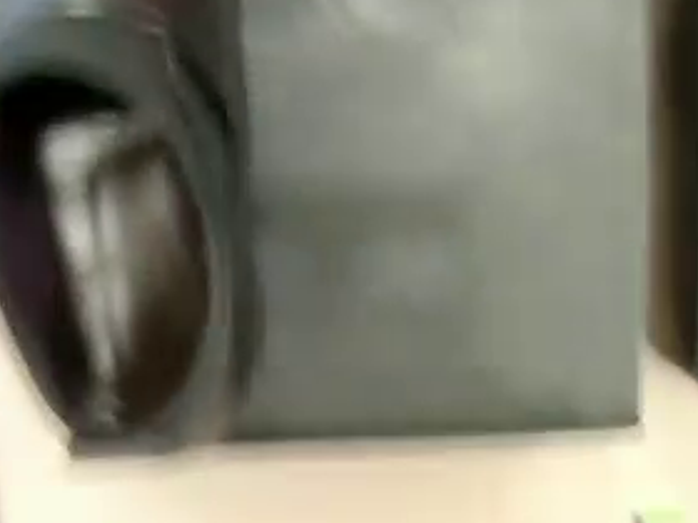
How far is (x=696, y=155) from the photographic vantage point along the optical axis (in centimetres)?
32.8

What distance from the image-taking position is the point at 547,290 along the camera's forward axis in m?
0.305

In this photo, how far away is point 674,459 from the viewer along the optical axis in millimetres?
370

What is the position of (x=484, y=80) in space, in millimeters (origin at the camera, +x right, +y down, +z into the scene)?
(45, -60, 295)

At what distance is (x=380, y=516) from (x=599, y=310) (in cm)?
13.8

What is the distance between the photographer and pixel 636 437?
0.372 m

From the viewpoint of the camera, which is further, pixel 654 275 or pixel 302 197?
pixel 654 275

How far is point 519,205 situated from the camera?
0.301 metres

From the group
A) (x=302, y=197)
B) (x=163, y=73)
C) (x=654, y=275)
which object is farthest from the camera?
(x=654, y=275)

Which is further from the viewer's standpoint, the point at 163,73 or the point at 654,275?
the point at 654,275

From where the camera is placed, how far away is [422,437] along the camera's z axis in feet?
1.043

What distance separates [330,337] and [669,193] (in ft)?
0.505

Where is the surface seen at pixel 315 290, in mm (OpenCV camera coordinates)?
(-12, 10, 311)

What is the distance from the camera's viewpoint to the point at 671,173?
0.352 metres

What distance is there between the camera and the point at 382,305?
1.017 feet

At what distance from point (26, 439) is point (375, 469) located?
0.159 meters

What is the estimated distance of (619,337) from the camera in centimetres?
30.7

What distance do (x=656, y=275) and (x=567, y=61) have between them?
0.123 meters

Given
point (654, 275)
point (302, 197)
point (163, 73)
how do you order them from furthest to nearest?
point (654, 275)
point (302, 197)
point (163, 73)

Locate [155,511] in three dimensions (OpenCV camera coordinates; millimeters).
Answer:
(-85, 110, 383)

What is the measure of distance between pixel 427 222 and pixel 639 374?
9.3cm

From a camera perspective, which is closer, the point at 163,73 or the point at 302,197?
the point at 163,73

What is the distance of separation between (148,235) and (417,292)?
0.109 m
